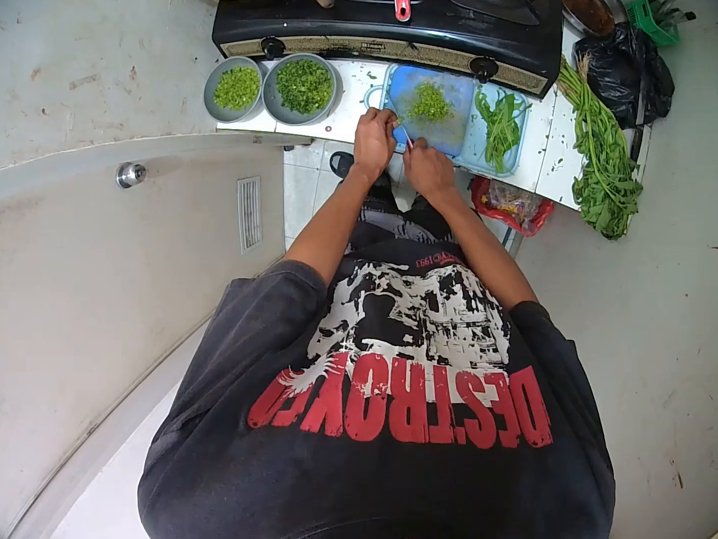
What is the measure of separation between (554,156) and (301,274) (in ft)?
1.948

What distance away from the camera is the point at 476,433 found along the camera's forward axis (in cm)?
20.4

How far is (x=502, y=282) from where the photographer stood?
15.63 inches

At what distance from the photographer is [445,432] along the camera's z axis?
204 millimetres

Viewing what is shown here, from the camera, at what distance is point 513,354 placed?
28.5 centimetres

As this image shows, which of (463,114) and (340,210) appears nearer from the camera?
(340,210)

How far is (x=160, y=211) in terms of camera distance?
73.5 cm

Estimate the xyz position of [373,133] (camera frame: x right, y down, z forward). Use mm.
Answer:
(26, -241, 508)

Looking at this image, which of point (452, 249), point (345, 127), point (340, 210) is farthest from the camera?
point (345, 127)

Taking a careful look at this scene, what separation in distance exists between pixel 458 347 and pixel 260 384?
20.0 cm

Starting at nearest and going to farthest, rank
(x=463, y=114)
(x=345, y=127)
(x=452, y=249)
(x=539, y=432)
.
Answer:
(x=539, y=432)
(x=452, y=249)
(x=463, y=114)
(x=345, y=127)

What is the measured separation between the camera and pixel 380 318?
310 millimetres

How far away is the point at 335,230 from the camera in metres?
0.419

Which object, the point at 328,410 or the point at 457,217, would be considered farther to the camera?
the point at 457,217

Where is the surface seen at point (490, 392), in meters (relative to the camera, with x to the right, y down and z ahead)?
(0.122, 0.111, 0.247)

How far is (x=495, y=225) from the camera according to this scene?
138.8 centimetres

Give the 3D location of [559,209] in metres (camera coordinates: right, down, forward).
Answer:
(0.746, -0.230, 0.949)

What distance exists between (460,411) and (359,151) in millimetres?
452

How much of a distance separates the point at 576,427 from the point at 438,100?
586 mm

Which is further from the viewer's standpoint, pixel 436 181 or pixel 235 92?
pixel 235 92

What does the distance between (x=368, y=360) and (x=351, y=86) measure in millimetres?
576

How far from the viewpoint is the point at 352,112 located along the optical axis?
1.973ft

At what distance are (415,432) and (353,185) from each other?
1.251 feet
